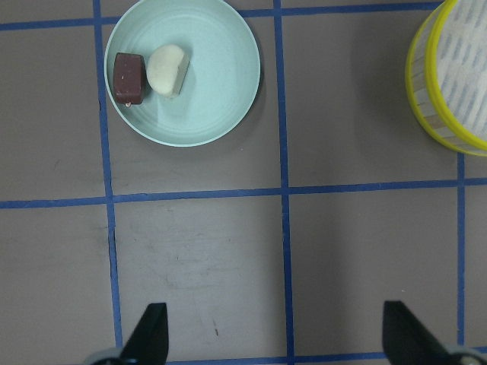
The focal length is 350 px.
Tell me how the hand must move, in its own frame, to be at the mint-green round plate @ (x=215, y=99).
(A) left by 0.053 m / down by 0.137 m / forward by 0.327 m
(B) left by 0.053 m / up by 0.137 m / forward by 0.327 m
(C) right by 0.053 m / up by 0.137 m / forward by 0.327 m
(D) right by 0.053 m / down by 0.137 m / forward by 0.327 m
Answer: B
